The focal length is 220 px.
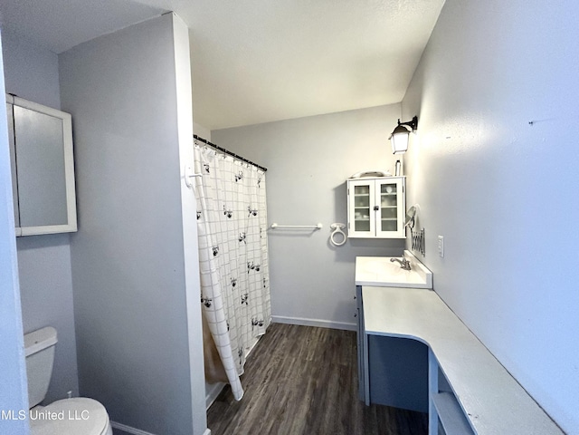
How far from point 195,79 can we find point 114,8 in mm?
688

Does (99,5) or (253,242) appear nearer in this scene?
(99,5)

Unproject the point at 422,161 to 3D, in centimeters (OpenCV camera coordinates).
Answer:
(101, -42, 170)

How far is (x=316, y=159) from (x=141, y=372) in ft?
8.06

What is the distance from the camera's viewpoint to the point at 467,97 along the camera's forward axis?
101 cm

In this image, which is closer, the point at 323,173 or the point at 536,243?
the point at 536,243

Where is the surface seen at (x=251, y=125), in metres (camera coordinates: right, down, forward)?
(-0.49, -1.19, 2.90)

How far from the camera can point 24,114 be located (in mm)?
1215

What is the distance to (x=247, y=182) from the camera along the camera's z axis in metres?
2.38

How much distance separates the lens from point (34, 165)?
1.26m

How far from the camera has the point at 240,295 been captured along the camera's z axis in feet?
7.04

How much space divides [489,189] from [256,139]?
253cm

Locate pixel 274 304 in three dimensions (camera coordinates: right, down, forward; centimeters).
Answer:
(-19, 112, 289)

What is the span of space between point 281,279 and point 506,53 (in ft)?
8.65

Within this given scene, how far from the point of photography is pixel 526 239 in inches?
26.6

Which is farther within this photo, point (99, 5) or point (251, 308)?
point (251, 308)

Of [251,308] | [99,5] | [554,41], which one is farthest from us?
[251,308]

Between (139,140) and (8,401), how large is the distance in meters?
1.26

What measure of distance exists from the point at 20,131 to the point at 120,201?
0.57 metres

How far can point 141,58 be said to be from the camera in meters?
1.29

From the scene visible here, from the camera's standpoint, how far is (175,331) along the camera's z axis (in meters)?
1.29

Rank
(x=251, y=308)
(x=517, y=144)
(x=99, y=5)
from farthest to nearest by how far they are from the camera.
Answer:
(x=251, y=308) → (x=99, y=5) → (x=517, y=144)

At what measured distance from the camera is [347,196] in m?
2.44
